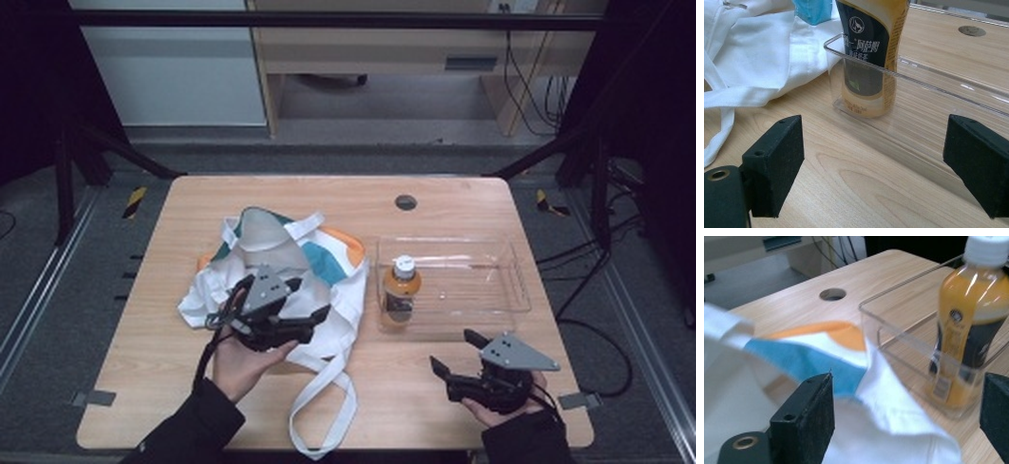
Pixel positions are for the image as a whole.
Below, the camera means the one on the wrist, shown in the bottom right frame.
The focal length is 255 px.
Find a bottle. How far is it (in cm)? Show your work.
Pixel: (967, 324)
Endpoints: (938, 321), (998, 329)
Span in the image = sqrt((998 - 938)^2 + (329 - 321)^2) = 61 px
Actual span ≈ 4.9 cm
Depth = focal length * actual span / span in the image = 255 * 4.9 / 61 = 20.5 cm
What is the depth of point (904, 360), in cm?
34.0
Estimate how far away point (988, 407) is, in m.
0.094
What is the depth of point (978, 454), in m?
0.245
